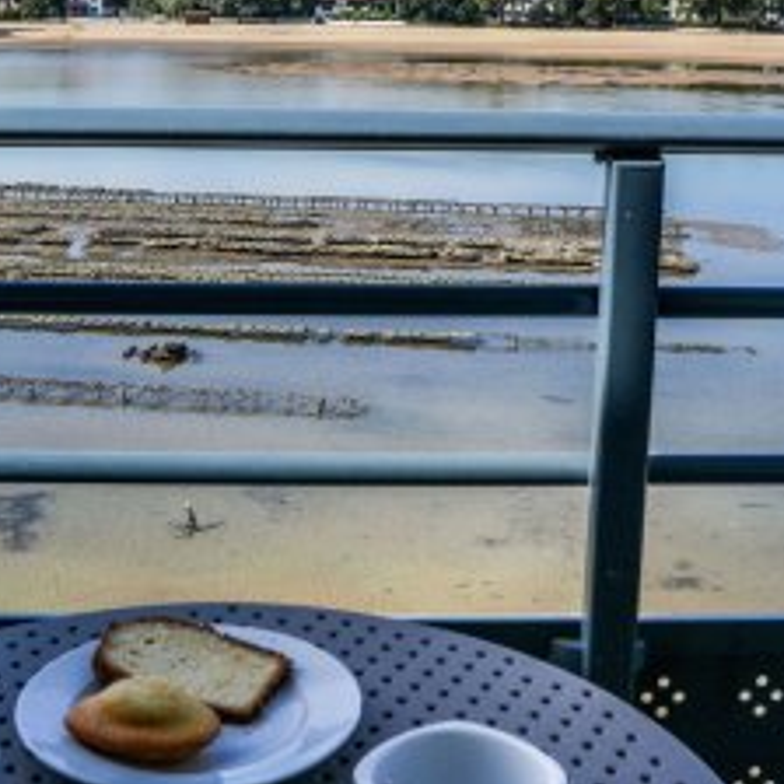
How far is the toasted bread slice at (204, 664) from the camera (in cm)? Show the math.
Edges: (99, 638), (280, 691)
True size ≈ 13.3 cm
Size in pixels = √((280 − 99)² + (691 − 638)²) = 189 px
Focal length ≈ 1540 px
Distance from the camera = focal length × true size ÷ size in pixels = 1540 × 13.3 ÷ 189 = 108.4 cm
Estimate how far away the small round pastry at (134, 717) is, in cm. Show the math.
Edges: (65, 724), (221, 724)
True size ≈ 10.0 cm
Size in pixels = 221 − 65 = 156 px
Distance from the camera = focal length × true size ÷ size in pixels = 1540 × 10.0 ÷ 156 = 98.7 cm
